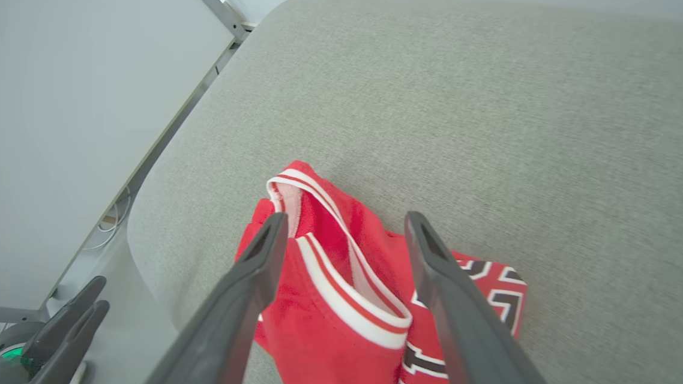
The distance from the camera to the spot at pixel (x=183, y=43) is 90.9cm.
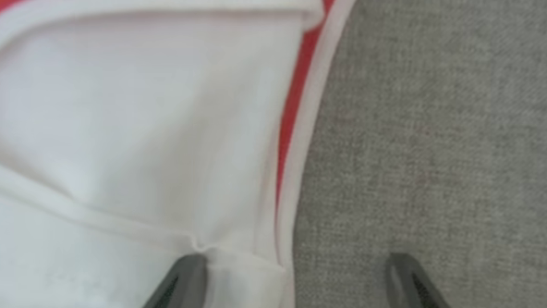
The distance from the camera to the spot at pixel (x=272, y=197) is 9.7cm.
